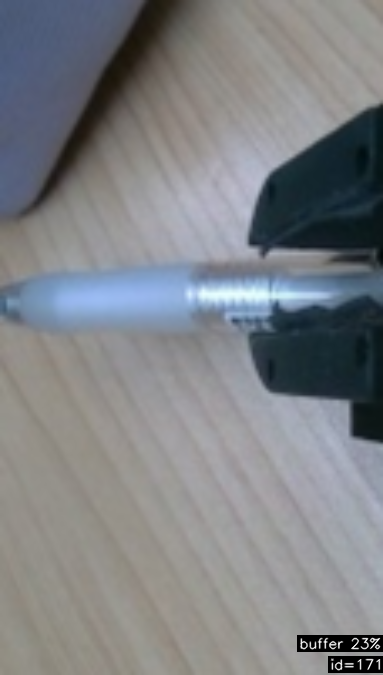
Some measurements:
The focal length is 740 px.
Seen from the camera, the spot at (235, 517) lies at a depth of 141 mm.
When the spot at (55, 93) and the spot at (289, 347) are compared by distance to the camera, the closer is the spot at (289, 347).
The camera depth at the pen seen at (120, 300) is 121 mm.
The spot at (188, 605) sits 148 mm from the camera.
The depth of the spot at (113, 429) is 161 mm.
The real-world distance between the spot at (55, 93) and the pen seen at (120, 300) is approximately 53 mm.
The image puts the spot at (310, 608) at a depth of 130 mm.
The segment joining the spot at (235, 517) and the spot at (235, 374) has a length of 28 mm.
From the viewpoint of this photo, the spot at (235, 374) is 141 mm away.
